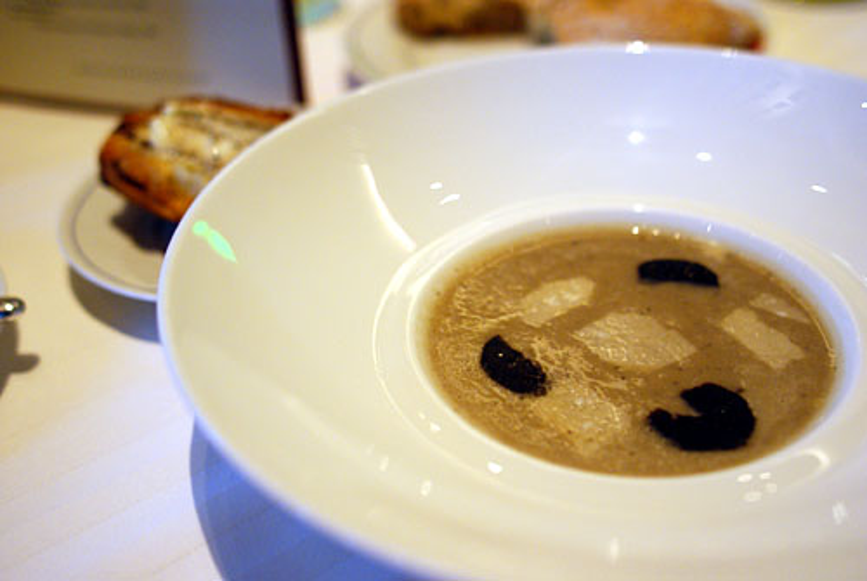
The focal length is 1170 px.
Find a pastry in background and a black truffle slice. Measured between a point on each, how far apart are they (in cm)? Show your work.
Pastry in background: pixel (179, 150), depth ≈ 45.0 cm
Black truffle slice: pixel (710, 420), depth ≈ 35.0 cm
Gap in the image plane ≈ 20.4 cm
Depth gap = 45.0 - 35.0 = 10.0 cm
Distance = sqrt(gap in the image plane^2 + depth gap^2) = sqrt(20.4^2 + 10.0^2) = 22.7 cm
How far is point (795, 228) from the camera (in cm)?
41.0
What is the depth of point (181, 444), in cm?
36.3
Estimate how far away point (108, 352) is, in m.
0.400
